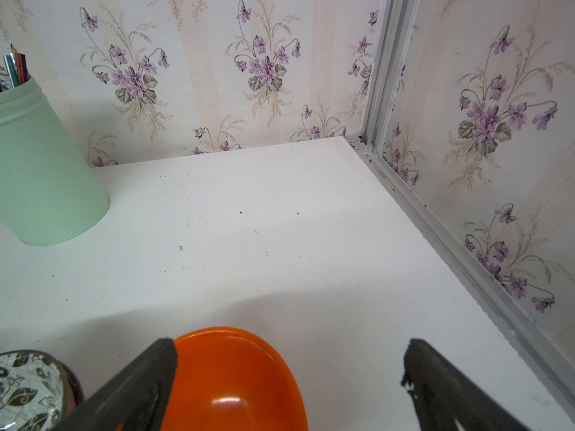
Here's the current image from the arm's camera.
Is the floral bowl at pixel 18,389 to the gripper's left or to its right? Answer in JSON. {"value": "left"}
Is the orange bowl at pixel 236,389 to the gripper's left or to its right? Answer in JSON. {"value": "left"}
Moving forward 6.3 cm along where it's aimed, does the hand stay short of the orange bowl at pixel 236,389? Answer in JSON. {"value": false}
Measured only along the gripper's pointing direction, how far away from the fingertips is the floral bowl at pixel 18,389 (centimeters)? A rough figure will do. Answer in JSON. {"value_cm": 3}
